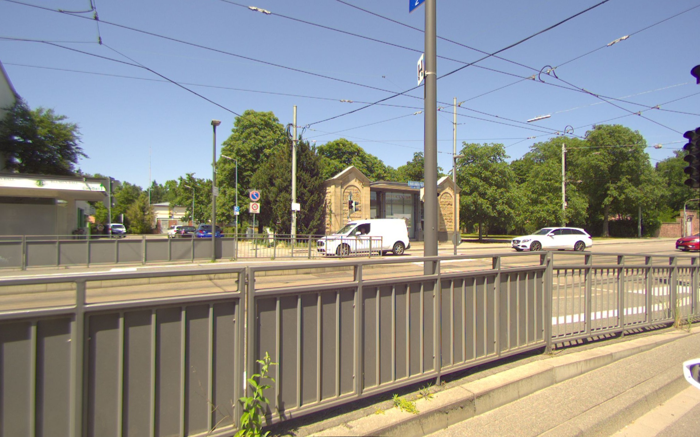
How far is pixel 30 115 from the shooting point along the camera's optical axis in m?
24.5

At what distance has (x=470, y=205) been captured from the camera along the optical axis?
103 feet

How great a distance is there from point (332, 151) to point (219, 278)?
37.5 meters

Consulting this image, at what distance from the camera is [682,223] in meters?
53.9

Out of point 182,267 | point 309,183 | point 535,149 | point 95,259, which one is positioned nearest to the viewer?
point 182,267

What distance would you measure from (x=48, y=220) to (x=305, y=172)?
1407 centimetres

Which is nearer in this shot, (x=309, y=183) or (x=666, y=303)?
(x=666, y=303)

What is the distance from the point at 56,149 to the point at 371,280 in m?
28.0

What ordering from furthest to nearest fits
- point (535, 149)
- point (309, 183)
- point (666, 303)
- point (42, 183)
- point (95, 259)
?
point (535, 149)
point (309, 183)
point (42, 183)
point (95, 259)
point (666, 303)

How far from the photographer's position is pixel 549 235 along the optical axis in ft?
70.4

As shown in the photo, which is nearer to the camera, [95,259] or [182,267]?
[182,267]

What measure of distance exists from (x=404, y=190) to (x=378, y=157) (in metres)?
21.9

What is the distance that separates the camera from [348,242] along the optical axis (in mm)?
15227

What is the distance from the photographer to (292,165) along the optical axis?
2351cm

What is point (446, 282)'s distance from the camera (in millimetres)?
9246

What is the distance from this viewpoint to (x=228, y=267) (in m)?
10.1

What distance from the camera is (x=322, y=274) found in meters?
10.8

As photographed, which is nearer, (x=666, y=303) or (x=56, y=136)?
(x=666, y=303)

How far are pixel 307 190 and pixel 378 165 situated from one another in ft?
81.5

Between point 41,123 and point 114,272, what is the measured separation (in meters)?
23.8

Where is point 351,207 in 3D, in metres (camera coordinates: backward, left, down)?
(-22.84, 0.06, -0.86)

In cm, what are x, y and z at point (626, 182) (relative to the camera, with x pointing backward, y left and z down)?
(-4439, -3385, -462)

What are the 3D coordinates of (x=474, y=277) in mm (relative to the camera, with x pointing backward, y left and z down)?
(-10182, -3449, 1528)
